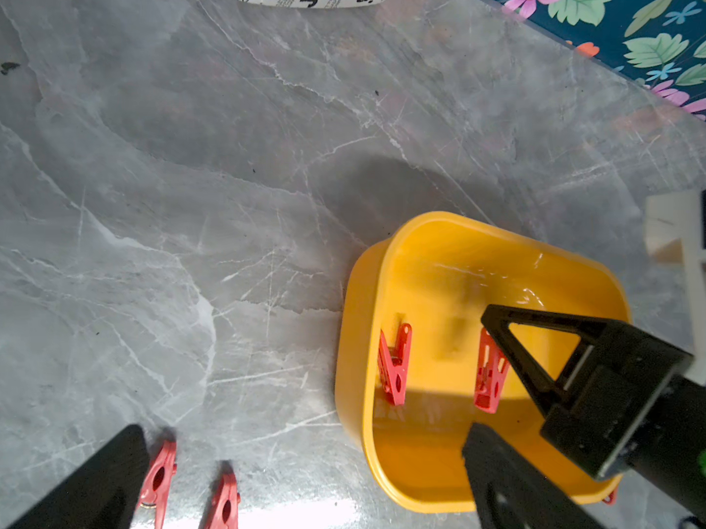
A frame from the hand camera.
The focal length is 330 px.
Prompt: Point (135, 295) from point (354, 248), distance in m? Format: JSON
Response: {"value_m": 0.152}

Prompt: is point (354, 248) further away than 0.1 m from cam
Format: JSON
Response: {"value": true}

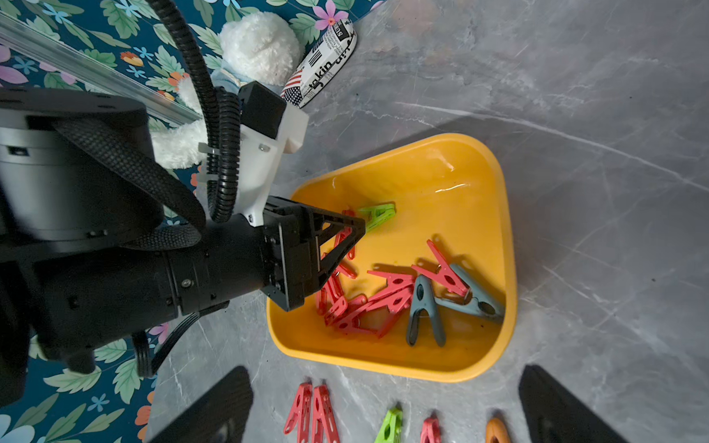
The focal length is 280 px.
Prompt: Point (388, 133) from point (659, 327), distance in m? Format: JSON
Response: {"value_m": 0.281}

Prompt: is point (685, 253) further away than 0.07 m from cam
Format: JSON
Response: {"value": true}

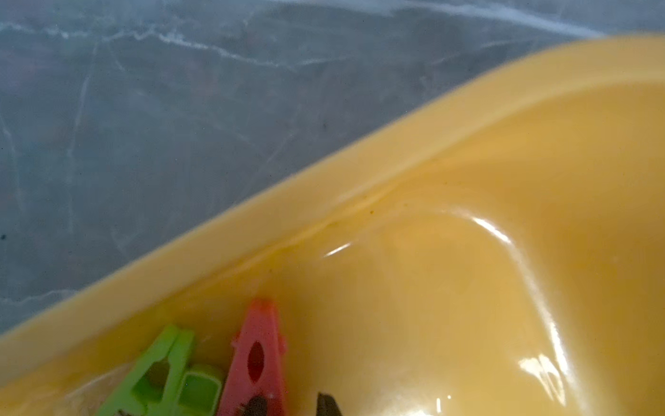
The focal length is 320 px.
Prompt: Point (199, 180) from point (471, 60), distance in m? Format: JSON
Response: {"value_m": 0.098}

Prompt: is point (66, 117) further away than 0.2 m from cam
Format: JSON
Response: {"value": false}

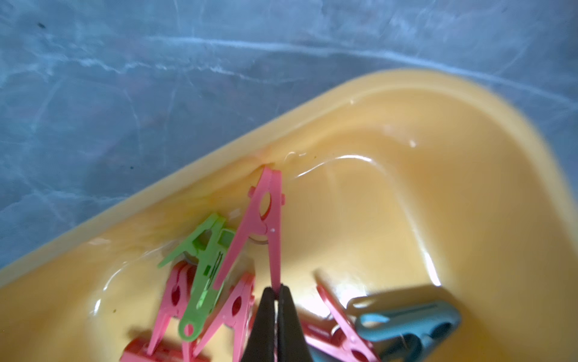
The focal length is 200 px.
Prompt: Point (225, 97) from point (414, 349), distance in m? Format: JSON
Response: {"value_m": 0.184}

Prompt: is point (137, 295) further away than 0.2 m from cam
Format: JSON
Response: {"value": false}

